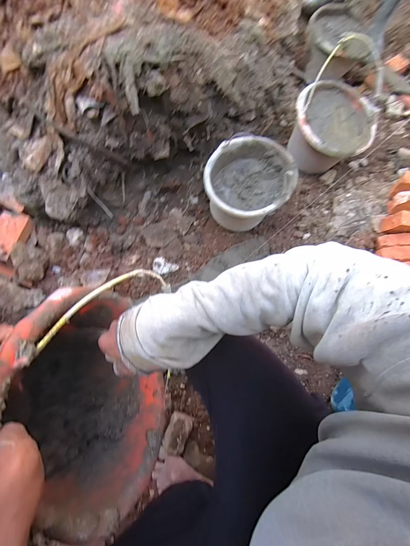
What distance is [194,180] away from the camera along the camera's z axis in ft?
2.858

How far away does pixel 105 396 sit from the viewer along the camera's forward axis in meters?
0.441

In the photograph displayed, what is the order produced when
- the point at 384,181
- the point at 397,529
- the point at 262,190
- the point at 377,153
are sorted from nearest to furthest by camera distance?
the point at 397,529 < the point at 262,190 < the point at 384,181 < the point at 377,153

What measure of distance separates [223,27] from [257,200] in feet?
1.813

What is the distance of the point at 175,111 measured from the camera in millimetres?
651

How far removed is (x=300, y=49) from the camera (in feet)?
4.010

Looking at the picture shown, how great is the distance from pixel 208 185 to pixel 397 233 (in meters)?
0.525

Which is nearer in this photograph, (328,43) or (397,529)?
(397,529)

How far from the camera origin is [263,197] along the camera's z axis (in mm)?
779

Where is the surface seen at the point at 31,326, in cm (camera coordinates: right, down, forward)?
(-18.2, 5.6, 25.9)

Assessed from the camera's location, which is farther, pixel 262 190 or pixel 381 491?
pixel 262 190

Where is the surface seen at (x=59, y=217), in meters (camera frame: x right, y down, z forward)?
(-0.442, -0.168, 0.745)

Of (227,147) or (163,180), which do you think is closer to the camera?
(227,147)

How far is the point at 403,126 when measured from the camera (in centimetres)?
102.9

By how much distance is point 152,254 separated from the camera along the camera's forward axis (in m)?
0.835

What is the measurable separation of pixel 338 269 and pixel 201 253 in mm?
612

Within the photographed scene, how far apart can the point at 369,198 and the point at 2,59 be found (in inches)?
47.06

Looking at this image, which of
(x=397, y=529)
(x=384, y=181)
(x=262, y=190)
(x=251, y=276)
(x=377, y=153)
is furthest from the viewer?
(x=377, y=153)

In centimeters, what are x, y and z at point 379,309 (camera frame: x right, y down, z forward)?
(14.9, 3.1, 21.0)

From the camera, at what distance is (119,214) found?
2.699ft

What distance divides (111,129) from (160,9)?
35.7 cm

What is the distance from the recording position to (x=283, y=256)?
0.295m

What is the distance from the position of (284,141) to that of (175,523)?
3.856ft
